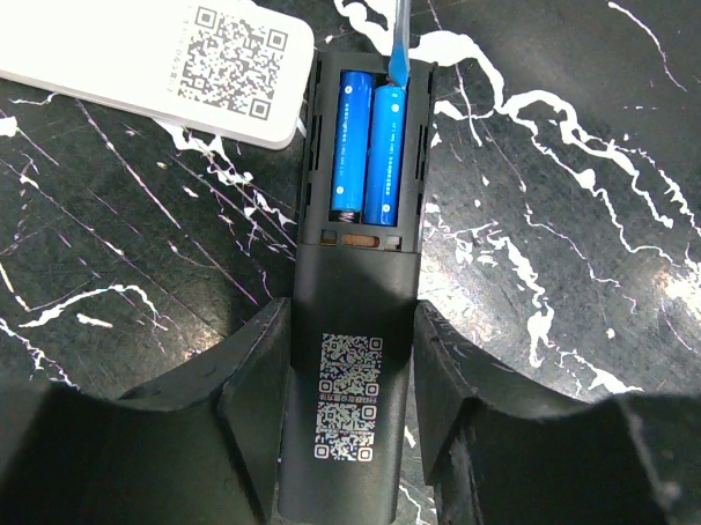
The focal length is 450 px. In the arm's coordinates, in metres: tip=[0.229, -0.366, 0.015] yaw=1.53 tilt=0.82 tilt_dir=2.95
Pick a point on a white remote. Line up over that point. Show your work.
White remote: pixel (141, 42)
Going straight down, the gripper lands at: (349, 310)
Offset right in the picture ≈ -0.061 m
Offset up in the picture ≈ 0.079 m
Picture right, in the arm's axes = (cos(yaw), sin(yaw)) = (cos(1.53), sin(1.53)) = (0.041, 0.999)
Picture up, in the arm's axes = (-sin(yaw), cos(yaw)) = (-0.999, 0.041)
Move = offset right × picture right + offset up × picture up = -0.061 × (0.041, 0.999) + 0.079 × (-0.999, 0.041) = (-0.081, -0.058) m
New position = tip + move = (0.229, -0.366) + (-0.081, -0.058) = (0.148, -0.424) m
Distance to move = √((-0.081)² + (-0.058)²) = 0.100 m
Already lined up (within 0.02 m)? 0.100 ≥ 0.02, so no
